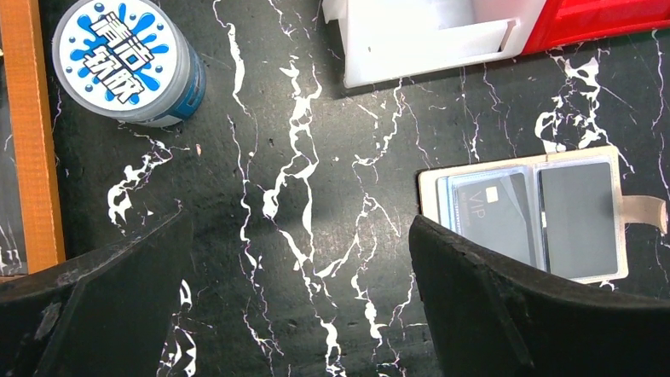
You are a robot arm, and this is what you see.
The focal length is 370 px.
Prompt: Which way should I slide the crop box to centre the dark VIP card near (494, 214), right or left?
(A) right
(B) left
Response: A

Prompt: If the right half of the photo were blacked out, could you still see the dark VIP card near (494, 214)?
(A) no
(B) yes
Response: A

